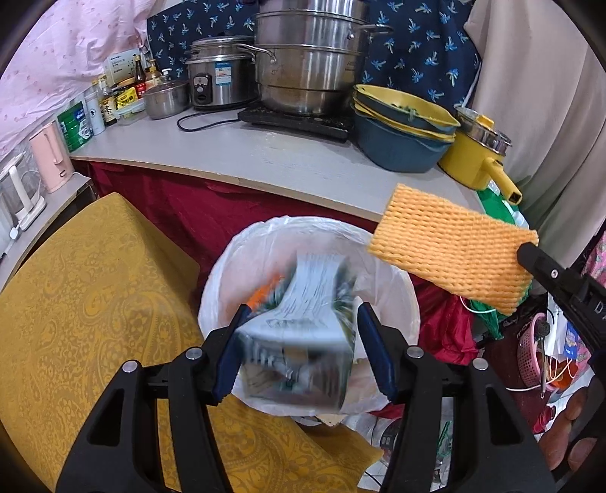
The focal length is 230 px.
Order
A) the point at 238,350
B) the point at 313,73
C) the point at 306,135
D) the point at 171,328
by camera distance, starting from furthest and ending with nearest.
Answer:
the point at 306,135 → the point at 313,73 → the point at 171,328 → the point at 238,350

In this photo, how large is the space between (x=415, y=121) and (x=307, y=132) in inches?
10.47

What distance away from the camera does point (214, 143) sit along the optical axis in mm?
461

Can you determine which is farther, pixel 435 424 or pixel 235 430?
pixel 235 430

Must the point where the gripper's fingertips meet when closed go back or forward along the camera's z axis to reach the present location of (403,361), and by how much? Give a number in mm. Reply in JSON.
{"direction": "back", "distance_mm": 59}

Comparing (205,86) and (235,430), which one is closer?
(235,430)

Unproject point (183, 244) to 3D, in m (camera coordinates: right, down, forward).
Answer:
(-0.430, -0.005, 0.754)

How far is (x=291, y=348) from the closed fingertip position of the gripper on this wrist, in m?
0.04

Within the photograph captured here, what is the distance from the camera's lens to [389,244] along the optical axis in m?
0.15

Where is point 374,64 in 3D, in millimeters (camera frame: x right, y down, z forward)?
(251, -644, 614)

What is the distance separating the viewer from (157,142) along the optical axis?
0.48 m

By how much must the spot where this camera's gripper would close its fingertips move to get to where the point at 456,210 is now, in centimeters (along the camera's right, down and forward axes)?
(11.8, -6.2, 2.1)

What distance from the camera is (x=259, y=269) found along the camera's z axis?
1.098 feet

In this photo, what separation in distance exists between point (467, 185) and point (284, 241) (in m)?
0.46

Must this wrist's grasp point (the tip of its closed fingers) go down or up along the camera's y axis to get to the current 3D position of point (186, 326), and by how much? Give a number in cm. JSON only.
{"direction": "down", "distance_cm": 5.7}

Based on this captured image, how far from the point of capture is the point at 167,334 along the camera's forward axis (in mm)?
218

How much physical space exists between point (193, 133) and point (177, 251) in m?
0.35

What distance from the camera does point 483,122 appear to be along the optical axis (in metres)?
0.37

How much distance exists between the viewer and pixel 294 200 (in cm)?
38.7

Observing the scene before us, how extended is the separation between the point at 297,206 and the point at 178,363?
1.134 feet

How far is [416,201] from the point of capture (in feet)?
0.53

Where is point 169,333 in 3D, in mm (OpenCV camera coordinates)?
(-152, 99, 218)

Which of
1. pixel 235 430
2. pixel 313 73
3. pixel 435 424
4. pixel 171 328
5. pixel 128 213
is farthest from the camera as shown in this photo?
pixel 313 73

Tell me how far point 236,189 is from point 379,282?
0.31m

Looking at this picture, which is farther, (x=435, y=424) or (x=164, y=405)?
(x=164, y=405)

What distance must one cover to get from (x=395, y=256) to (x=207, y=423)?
140mm

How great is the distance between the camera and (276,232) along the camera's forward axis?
32.1 cm
